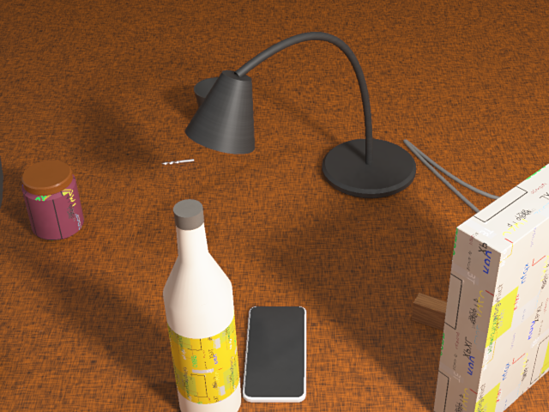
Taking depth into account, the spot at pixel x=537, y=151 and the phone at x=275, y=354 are sixty-three centimetres apart.
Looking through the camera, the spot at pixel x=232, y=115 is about one hundred fourteen centimetres away.
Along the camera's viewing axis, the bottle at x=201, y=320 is ninety-five centimetres out.
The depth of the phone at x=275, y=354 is one hundred thirteen centimetres.
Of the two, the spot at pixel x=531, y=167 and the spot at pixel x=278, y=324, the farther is the spot at pixel x=531, y=167.
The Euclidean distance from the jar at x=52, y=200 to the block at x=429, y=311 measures fifty-six centimetres.
